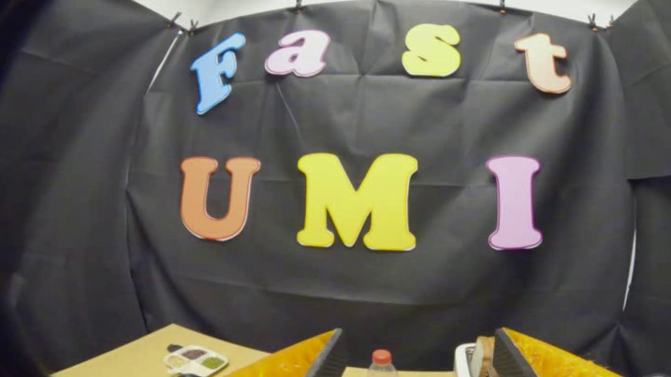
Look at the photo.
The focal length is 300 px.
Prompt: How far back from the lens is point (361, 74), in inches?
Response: 33.9in

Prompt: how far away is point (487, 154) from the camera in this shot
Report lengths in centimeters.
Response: 75.9cm

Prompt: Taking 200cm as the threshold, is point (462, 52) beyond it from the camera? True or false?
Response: false

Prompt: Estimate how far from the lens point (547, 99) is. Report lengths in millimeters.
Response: 731mm

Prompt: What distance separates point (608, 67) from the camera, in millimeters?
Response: 653mm

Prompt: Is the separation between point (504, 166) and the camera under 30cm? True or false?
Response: false

